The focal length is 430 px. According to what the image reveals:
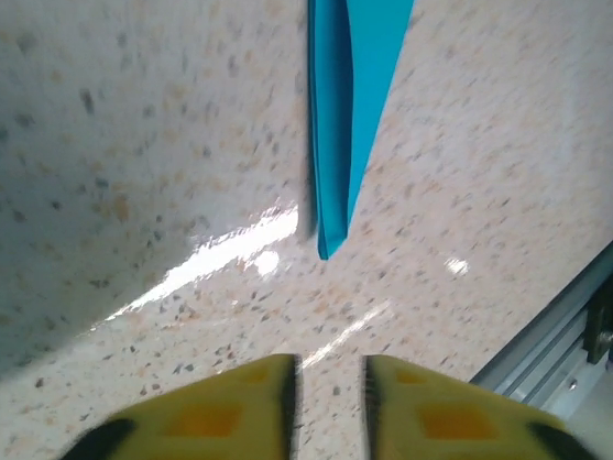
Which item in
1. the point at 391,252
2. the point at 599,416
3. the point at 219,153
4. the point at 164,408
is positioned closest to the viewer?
the point at 164,408

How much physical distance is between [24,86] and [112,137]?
18 mm

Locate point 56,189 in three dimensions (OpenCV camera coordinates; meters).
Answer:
(-0.053, -0.009, 0.093)

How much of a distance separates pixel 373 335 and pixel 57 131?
0.431ft

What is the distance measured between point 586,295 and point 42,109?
0.375m

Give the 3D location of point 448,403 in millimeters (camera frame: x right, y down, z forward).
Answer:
(23, 28, 70)

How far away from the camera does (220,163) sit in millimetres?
114

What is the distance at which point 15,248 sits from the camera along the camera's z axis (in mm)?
91

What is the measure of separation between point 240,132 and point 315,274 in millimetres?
55

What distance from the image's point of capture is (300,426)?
16.2 cm

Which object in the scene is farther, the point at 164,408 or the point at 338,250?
the point at 338,250

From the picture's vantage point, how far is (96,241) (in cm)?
10.1

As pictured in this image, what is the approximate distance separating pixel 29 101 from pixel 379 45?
0.097 metres

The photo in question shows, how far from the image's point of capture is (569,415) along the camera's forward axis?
378mm

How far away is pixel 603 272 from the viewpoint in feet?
1.124

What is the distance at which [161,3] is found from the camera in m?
0.095

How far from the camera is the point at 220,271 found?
12.3 centimetres

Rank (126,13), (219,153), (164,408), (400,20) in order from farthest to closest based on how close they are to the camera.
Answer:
(400,20)
(219,153)
(126,13)
(164,408)

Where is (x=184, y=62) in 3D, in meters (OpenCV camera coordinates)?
(-0.029, -0.040, 0.101)

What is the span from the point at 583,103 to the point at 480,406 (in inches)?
9.34

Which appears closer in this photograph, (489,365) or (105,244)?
(105,244)

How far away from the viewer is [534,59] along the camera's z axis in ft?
0.632

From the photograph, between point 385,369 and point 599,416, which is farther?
point 599,416
